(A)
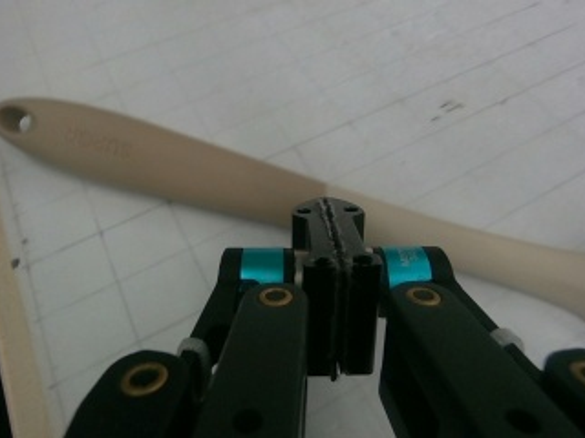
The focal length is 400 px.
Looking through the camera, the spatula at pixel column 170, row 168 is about 12.6 cm away.
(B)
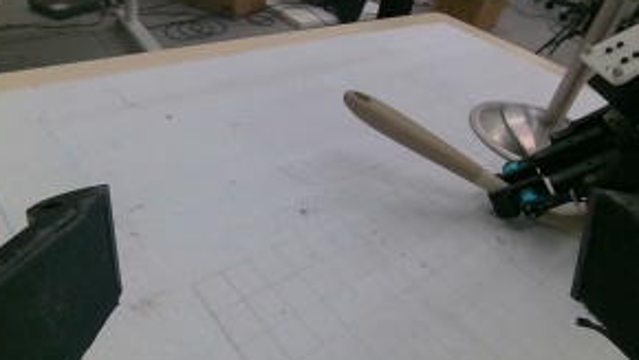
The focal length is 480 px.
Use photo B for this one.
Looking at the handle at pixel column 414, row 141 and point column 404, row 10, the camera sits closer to the handle at pixel column 414, row 141.
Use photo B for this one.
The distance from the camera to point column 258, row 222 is 32.4 cm.
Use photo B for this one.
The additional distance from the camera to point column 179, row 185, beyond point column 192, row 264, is 5.4 cm.
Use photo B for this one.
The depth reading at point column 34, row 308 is 6.2 cm.
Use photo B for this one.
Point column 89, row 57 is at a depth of 176.4 cm.
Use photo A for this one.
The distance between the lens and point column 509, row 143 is 14.6 cm.
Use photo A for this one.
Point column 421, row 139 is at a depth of 14.6 cm.
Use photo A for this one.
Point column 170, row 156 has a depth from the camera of 12.5 cm.
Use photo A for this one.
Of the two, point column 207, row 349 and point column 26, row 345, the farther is point column 26, row 345.
